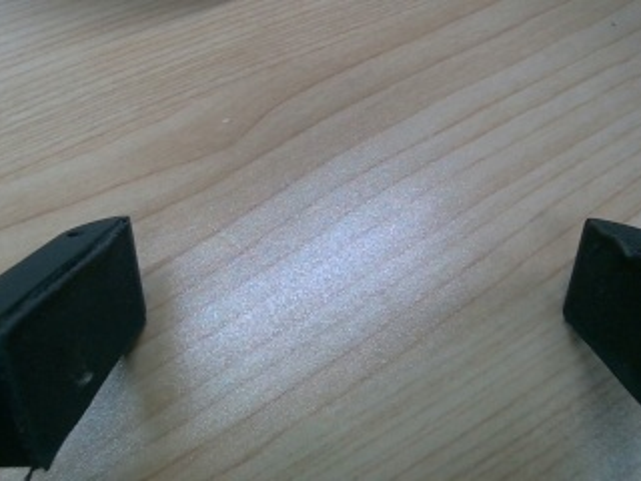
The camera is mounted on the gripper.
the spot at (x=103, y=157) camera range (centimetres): 11.2
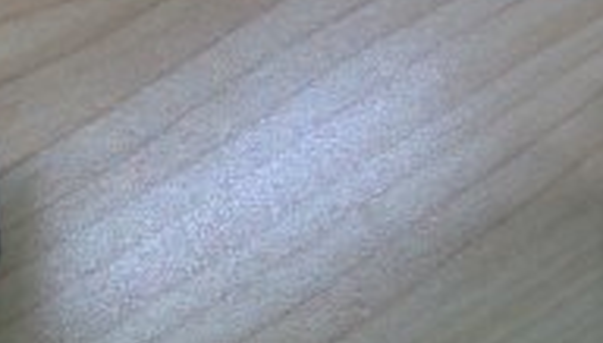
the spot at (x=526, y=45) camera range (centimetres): 11.2
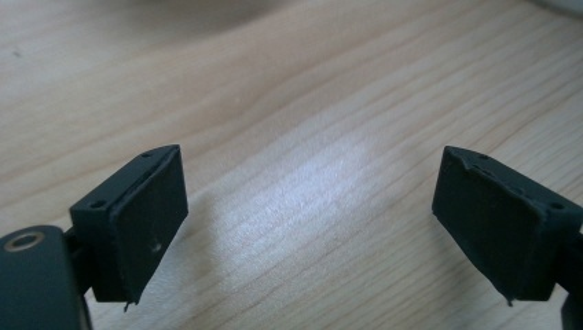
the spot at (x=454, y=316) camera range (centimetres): 9.4
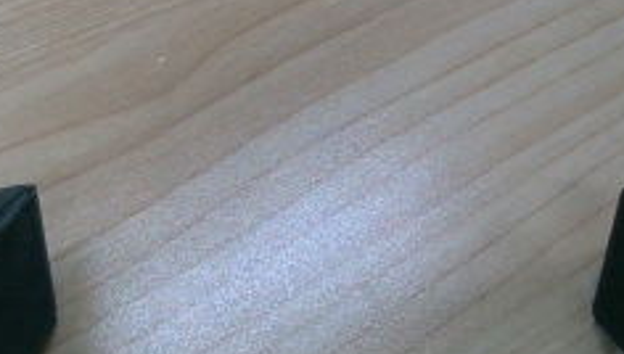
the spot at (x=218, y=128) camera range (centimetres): 11.2
